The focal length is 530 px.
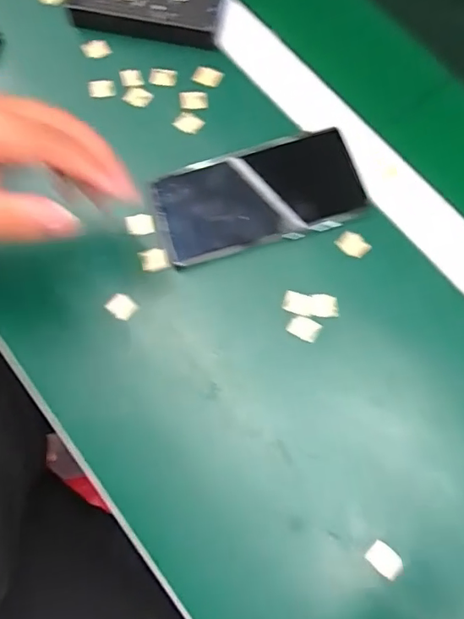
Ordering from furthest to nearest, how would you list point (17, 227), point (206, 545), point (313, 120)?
1. point (313, 120)
2. point (206, 545)
3. point (17, 227)

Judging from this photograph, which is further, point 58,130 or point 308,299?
point 308,299

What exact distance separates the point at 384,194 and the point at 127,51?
0.841 ft

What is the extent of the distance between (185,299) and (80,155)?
0.16 meters

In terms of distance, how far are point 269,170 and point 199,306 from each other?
0.399 ft

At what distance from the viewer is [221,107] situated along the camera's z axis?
17.19 inches

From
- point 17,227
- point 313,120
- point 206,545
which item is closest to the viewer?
point 17,227

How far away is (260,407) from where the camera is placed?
0.39m

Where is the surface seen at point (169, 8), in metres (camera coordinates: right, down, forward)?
(-0.056, -0.268, 0.440)

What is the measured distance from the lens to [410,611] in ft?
1.25

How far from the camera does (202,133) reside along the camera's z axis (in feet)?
1.41

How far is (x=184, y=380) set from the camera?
398mm

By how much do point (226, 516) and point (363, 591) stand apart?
0.10m

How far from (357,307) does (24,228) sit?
254 mm

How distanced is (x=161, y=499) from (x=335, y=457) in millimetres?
126

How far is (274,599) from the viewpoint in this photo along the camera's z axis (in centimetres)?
37.7

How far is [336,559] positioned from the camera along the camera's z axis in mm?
381

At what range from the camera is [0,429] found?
41.8 centimetres

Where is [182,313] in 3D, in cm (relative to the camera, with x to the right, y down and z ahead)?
(-4.0, 0.0, 40.4)

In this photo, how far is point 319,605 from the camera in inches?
14.88

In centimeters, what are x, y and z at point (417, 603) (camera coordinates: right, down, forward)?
(11.9, 19.1, 38.2)

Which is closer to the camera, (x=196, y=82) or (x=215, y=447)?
(x=215, y=447)

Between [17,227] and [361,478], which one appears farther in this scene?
[361,478]
